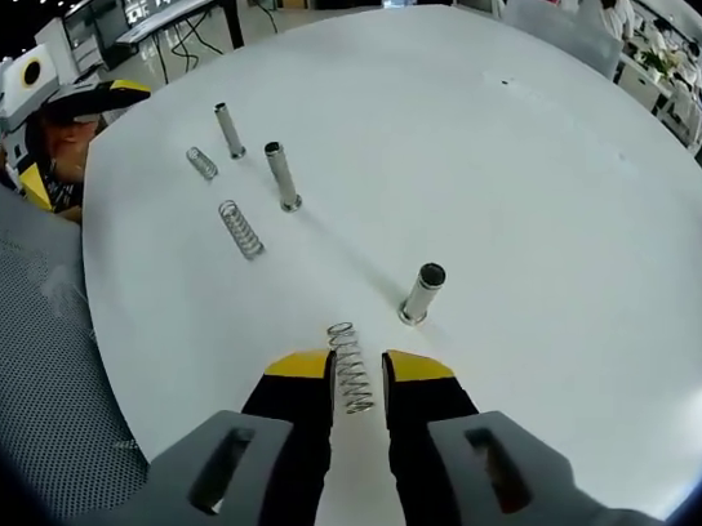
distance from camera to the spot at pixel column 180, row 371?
Roughly 143 millimetres.
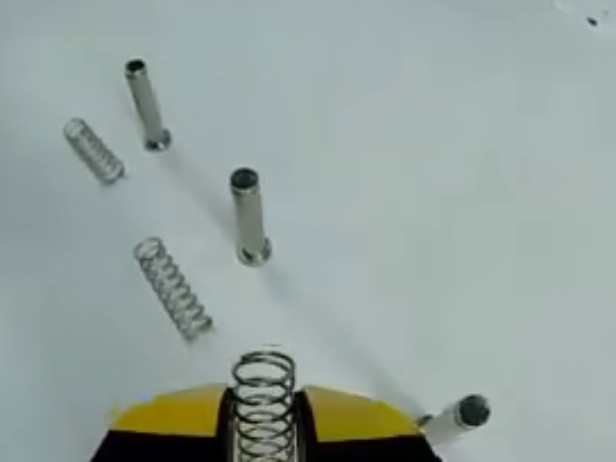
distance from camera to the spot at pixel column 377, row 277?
Roughly 237 millimetres.
